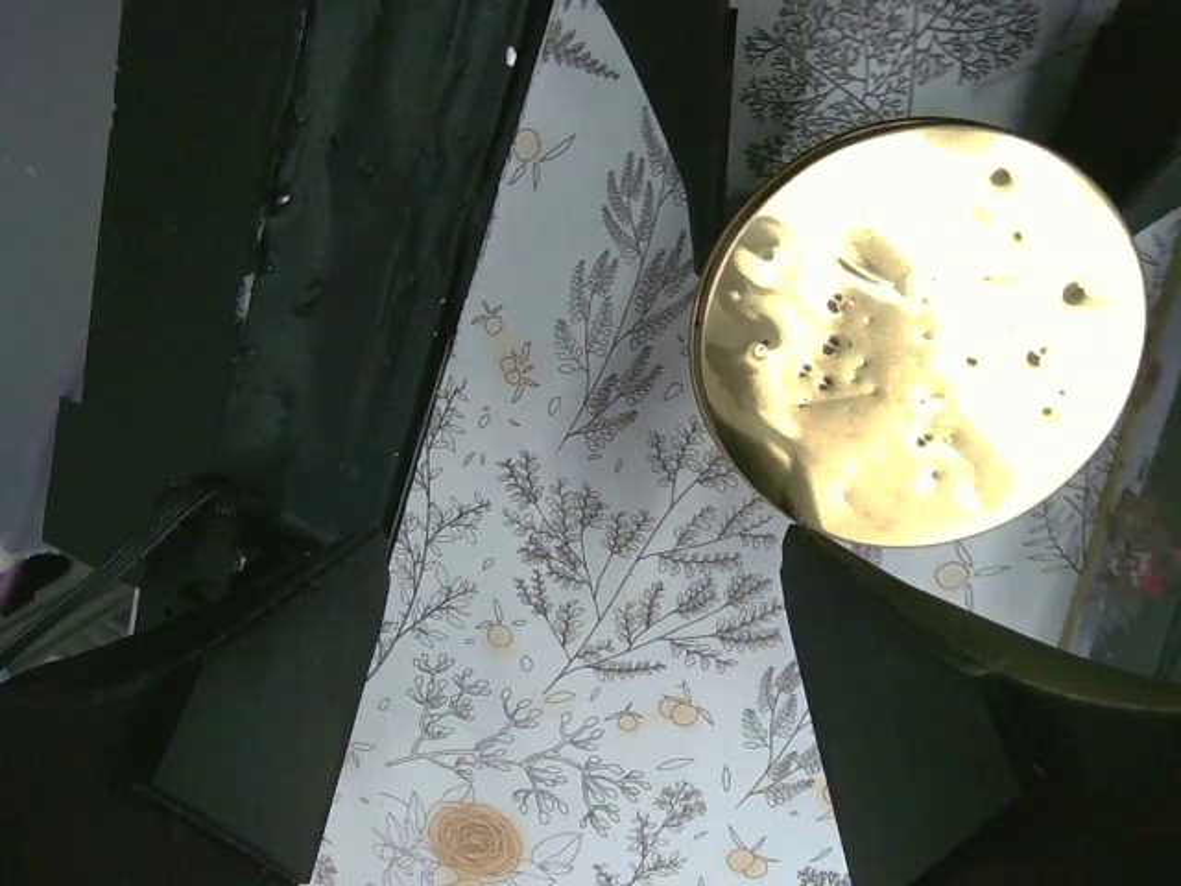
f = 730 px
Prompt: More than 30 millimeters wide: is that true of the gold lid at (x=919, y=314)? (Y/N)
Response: Y

